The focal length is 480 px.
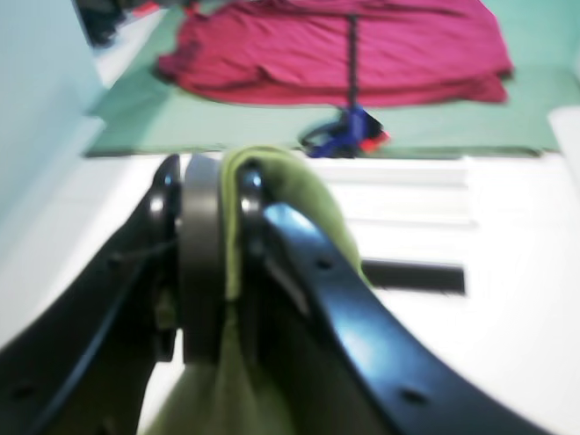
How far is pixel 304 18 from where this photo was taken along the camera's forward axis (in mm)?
931

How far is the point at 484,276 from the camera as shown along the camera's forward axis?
0.577 m

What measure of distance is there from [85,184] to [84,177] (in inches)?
0.64

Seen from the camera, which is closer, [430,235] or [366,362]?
[366,362]

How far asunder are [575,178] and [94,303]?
27.79 inches

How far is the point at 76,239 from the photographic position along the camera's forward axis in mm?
662

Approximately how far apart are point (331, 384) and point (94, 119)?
858 mm

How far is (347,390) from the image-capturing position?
2.55 inches

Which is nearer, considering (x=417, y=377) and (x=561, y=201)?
(x=417, y=377)

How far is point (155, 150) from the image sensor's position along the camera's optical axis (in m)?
0.752

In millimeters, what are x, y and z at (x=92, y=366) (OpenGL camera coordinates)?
(-26, -20, -61)

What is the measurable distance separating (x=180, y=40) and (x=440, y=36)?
0.469 metres

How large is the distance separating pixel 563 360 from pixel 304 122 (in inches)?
17.75

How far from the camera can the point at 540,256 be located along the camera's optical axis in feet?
1.934

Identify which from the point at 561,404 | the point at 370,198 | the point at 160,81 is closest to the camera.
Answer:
the point at 561,404

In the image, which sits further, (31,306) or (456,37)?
(456,37)

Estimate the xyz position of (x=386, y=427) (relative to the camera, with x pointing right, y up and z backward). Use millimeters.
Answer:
(10, -24, -56)

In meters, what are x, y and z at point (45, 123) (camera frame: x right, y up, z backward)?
(-0.384, 0.148, -0.710)

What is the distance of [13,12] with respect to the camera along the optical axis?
61.9cm

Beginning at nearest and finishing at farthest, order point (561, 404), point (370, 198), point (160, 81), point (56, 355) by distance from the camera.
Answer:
point (56, 355), point (561, 404), point (370, 198), point (160, 81)

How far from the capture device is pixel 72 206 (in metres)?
0.707

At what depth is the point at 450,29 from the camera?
865 mm

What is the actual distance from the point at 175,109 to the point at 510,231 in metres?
0.541
